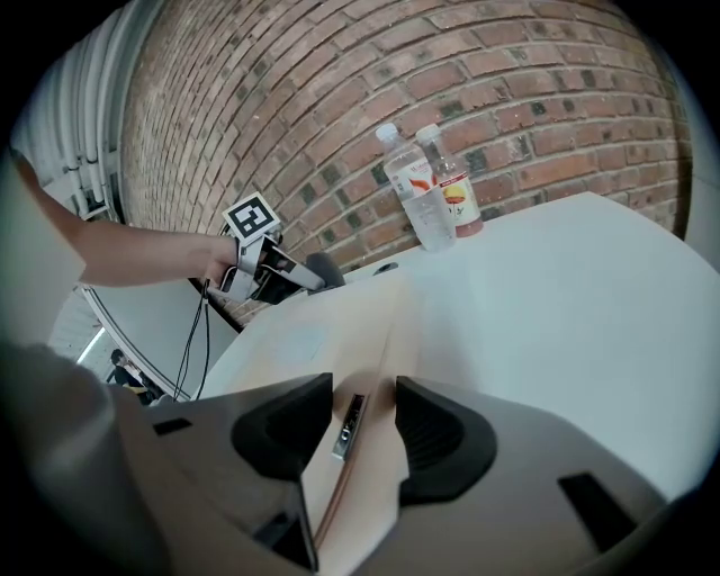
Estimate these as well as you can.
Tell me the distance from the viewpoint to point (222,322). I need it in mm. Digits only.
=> 884
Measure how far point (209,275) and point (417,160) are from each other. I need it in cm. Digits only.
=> 35.2
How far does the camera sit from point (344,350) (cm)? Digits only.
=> 13.6
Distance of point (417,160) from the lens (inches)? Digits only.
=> 8.3
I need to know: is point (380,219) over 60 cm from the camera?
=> No
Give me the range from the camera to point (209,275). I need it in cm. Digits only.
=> 20.0
